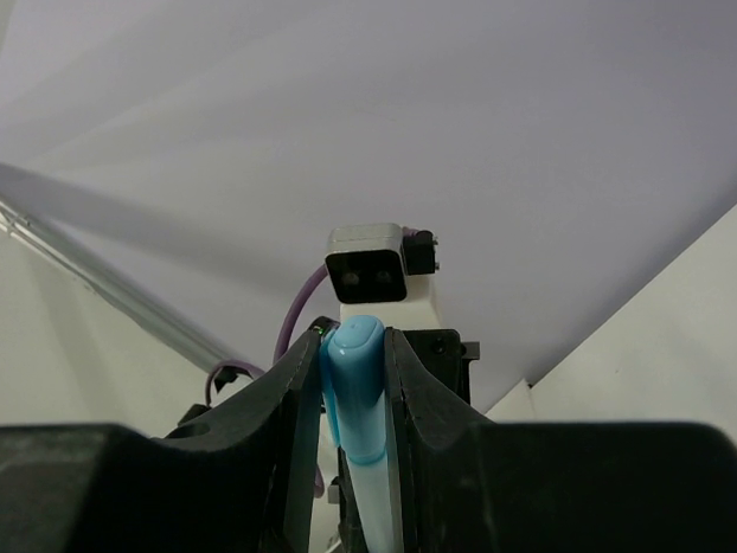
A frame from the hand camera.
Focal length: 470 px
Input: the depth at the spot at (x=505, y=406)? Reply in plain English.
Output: The camera is separated from the spot at (x=505, y=406) by 68.7 centimeters.
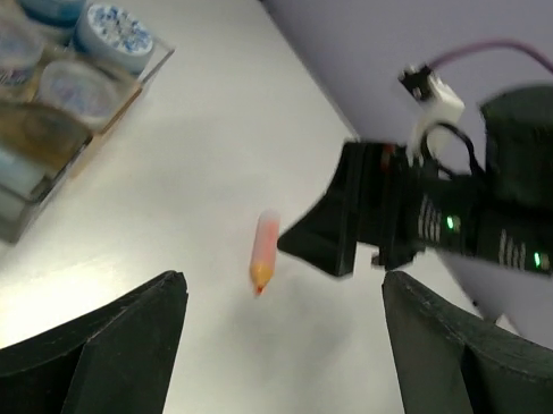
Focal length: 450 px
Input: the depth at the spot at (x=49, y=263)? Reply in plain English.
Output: The camera is separated from the spot at (x=49, y=263) by 33.1 centimeters.
